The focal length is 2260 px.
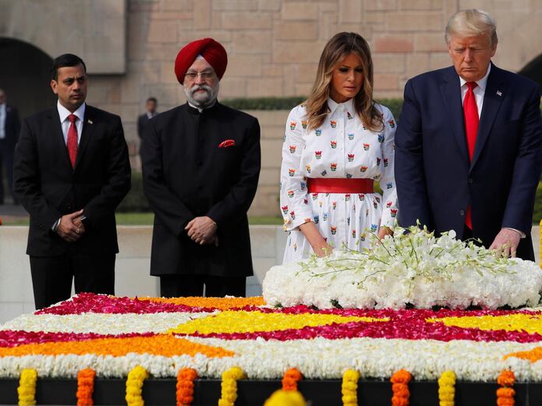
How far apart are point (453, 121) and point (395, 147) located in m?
0.44

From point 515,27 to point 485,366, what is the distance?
26.4 m

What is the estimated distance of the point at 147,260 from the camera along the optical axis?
1520 centimetres

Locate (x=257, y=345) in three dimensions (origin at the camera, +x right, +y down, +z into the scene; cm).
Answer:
(-5, 46, 730)

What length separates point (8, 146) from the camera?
113 feet

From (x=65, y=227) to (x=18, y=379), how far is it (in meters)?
5.36

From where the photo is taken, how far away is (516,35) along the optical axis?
1287 inches

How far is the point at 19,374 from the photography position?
6.91 meters

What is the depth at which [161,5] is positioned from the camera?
33815 millimetres

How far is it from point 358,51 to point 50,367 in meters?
3.93

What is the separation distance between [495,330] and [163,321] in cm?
139

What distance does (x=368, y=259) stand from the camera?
347 inches

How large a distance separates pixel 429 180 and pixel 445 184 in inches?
4.0

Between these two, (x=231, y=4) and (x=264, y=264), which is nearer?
(x=264, y=264)

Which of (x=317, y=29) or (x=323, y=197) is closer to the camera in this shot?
(x=323, y=197)

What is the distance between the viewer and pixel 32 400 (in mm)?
6857

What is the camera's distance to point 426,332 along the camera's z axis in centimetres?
759

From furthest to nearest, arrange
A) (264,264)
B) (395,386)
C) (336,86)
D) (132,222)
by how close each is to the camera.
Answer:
1. (132,222)
2. (264,264)
3. (336,86)
4. (395,386)

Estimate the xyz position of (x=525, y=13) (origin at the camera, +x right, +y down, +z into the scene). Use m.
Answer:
(3.69, -2.75, 32.71)

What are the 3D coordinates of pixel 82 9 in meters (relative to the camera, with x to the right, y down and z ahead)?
(-2.82, -2.89, 33.72)

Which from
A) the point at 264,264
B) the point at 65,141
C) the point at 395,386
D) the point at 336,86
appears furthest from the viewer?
the point at 264,264

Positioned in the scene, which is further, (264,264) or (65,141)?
(264,264)

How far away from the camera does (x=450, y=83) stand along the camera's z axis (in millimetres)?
9968
